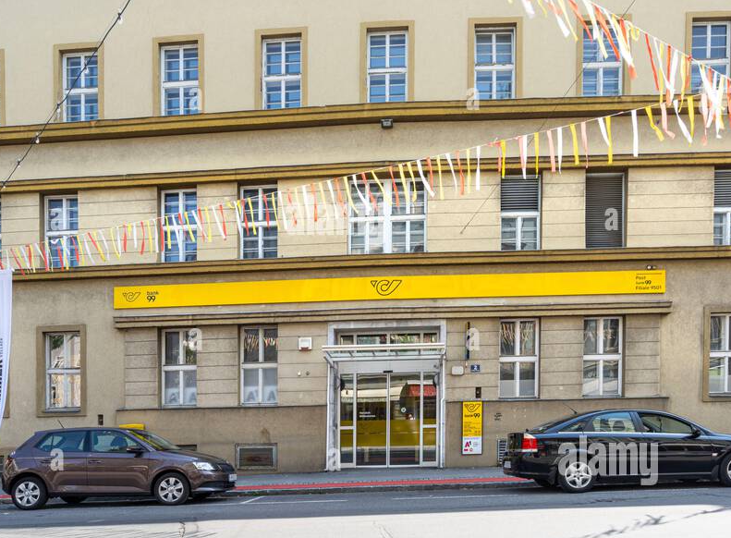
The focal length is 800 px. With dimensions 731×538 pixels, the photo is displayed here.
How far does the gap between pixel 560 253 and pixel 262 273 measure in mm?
6763

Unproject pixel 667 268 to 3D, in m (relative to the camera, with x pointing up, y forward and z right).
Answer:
(0.01, 18.15, 6.78)

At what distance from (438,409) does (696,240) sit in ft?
22.8

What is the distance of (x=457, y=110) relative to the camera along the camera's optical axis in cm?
1801

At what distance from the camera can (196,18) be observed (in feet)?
61.8

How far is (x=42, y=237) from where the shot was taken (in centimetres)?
1904

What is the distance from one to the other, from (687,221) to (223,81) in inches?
440

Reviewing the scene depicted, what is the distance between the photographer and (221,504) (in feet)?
44.3

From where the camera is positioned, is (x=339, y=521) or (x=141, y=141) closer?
(x=339, y=521)

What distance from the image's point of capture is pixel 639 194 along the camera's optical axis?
59.9 feet

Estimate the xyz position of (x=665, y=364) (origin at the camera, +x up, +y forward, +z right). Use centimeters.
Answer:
(-215, 1821, 675)

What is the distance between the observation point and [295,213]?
18660 mm

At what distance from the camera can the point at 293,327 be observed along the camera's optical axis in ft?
60.2

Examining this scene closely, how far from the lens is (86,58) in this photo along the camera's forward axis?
19.1 metres

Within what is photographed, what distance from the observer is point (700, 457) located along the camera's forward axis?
13.5 metres

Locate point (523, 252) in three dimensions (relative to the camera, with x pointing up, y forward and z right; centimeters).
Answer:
(36, 1791, 352)

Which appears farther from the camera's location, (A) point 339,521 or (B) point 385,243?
(B) point 385,243

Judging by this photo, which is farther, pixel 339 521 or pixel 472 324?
pixel 472 324

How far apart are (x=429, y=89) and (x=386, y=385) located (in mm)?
6938

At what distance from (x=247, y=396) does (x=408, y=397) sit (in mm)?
3781

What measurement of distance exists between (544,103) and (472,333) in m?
5.38
